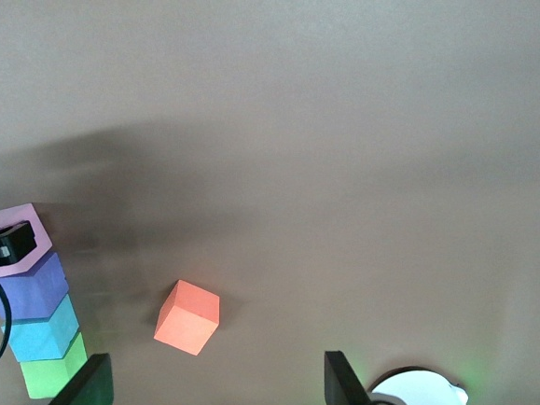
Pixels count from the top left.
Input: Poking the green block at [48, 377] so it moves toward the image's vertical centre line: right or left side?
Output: left
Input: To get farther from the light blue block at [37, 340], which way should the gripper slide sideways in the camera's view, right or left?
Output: right
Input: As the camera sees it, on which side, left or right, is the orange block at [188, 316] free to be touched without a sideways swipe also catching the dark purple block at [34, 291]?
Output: right
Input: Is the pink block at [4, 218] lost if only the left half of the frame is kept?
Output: no
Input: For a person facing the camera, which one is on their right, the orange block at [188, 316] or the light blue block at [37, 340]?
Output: the light blue block
